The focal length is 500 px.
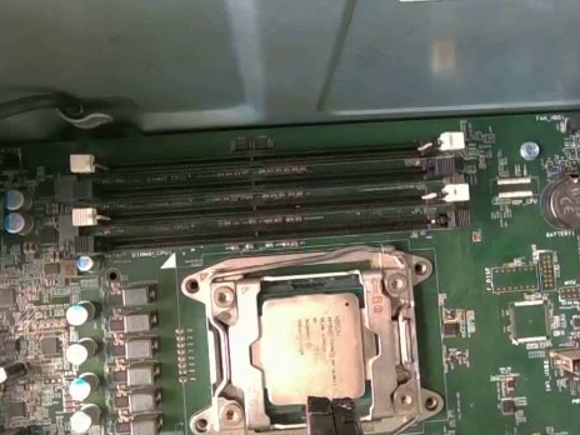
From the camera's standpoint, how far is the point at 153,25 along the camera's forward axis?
12.3cm

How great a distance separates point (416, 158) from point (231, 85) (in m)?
0.084

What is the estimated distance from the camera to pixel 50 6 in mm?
111

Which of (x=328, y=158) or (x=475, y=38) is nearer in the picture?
(x=475, y=38)

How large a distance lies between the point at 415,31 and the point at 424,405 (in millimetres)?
147

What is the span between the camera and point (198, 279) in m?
0.202

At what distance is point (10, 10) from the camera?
0.364ft

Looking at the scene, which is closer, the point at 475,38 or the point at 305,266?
the point at 475,38

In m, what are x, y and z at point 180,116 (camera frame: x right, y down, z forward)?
(-0.044, -0.041, 0.201)

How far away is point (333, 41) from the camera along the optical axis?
0.132 m

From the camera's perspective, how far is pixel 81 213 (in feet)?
0.605

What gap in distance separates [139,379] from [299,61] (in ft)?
0.439

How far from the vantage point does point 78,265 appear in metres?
0.195

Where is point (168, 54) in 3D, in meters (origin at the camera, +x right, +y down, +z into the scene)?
(-0.034, -0.046, 0.141)

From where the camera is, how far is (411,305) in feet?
0.651

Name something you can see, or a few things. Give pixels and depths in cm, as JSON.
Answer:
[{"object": "green motherboard", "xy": [529, 329], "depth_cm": 20.5}]

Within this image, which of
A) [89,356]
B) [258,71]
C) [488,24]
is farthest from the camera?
[89,356]

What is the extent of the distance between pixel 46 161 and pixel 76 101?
4.2 centimetres
